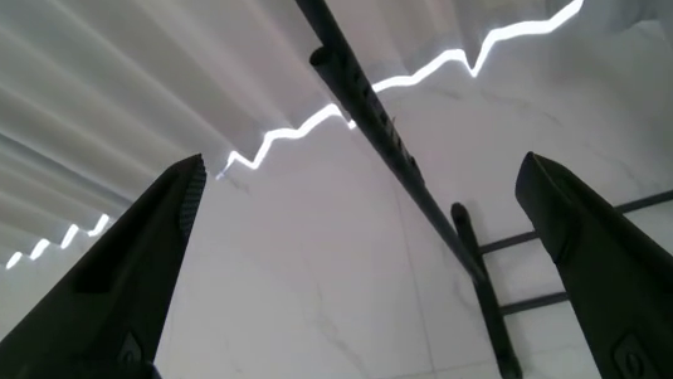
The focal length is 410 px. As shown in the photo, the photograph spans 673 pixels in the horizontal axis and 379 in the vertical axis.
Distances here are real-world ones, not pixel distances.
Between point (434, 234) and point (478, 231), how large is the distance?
4.23 inches

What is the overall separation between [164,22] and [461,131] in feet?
2.90

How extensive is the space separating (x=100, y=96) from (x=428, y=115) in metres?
0.99

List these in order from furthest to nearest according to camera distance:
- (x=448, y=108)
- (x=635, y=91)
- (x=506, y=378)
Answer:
1. (x=448, y=108)
2. (x=635, y=91)
3. (x=506, y=378)

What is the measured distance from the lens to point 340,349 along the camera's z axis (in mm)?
1023

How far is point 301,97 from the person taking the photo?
1.36 m

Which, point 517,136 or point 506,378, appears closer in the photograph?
point 506,378

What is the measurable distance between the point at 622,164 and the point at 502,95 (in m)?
0.36

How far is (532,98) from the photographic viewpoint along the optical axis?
1.11 m

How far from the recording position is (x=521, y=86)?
1.15 m

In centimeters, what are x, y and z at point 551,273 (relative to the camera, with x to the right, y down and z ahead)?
(46.1, 18.1, 88.5)

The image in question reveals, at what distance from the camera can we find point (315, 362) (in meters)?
1.04

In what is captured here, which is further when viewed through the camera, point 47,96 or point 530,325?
point 47,96

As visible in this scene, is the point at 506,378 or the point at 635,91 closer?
the point at 506,378

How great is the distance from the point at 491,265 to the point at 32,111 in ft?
4.43

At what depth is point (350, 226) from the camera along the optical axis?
1187 mm

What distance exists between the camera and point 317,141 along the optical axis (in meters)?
1.42

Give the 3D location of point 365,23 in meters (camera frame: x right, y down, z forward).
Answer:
(0.083, -0.479, 1.165)

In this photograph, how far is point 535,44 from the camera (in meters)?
1.20

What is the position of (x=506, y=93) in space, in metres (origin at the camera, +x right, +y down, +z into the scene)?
(0.483, -0.273, 1.163)

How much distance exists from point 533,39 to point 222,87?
973 millimetres

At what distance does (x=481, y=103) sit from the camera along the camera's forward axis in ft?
3.89

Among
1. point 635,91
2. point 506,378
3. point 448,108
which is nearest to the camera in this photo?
point 506,378
